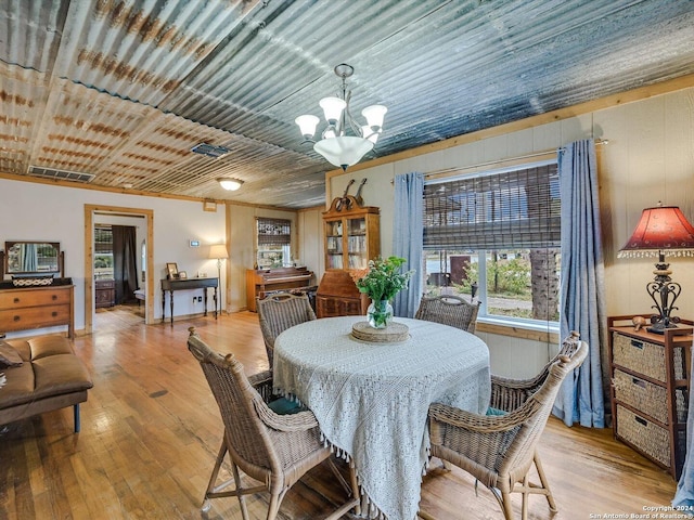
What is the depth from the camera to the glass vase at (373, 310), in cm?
205.7
